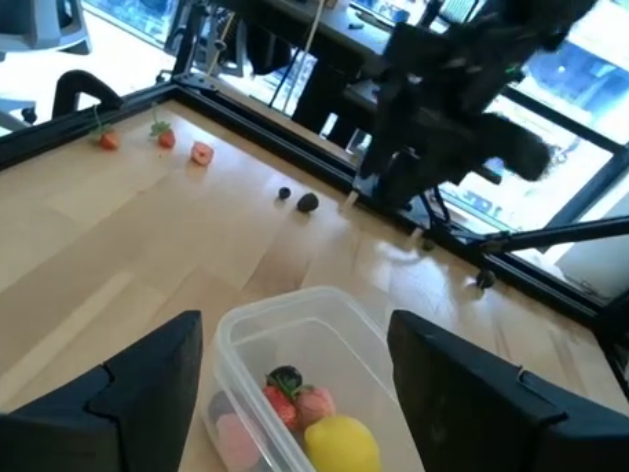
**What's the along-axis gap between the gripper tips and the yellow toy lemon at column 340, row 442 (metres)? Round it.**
Roughly 0.13 metres ahead of the tips.

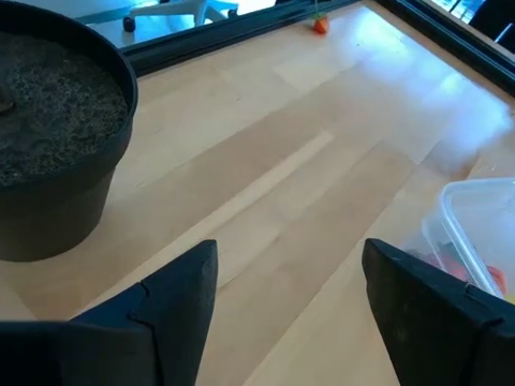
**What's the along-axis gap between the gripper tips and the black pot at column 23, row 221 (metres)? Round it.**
Roughly 0.04 metres ahead of the tips.

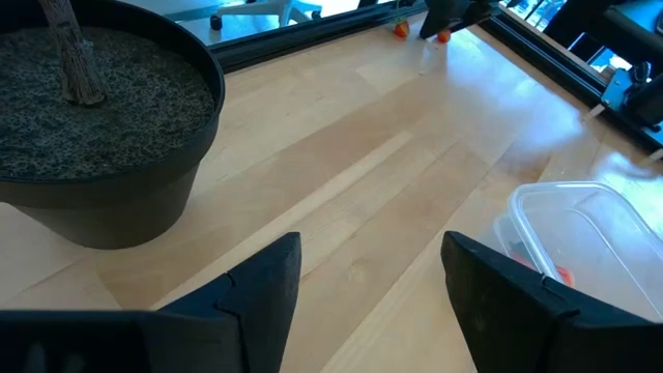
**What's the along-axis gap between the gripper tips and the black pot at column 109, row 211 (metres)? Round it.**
Roughly 0.04 metres ahead of the tips.

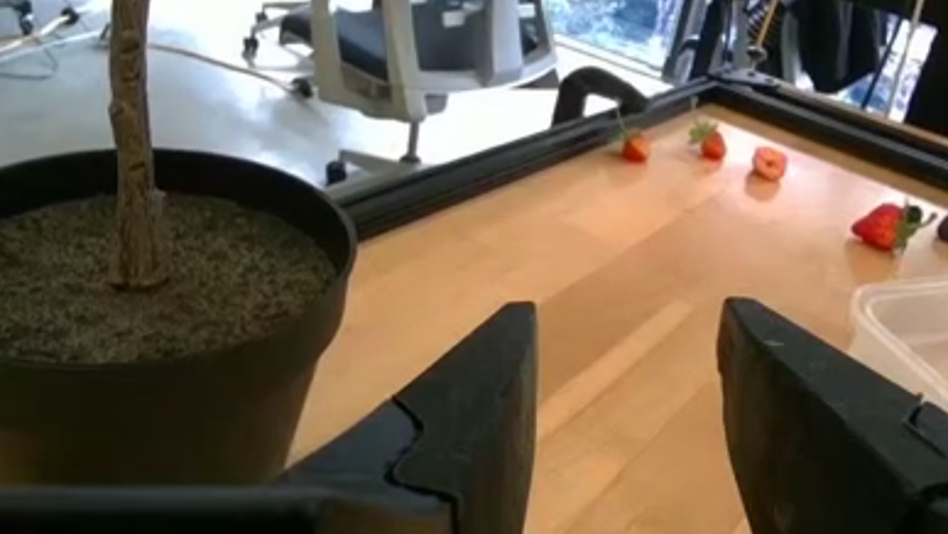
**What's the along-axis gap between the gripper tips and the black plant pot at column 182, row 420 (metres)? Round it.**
Roughly 0.08 metres ahead of the tips.

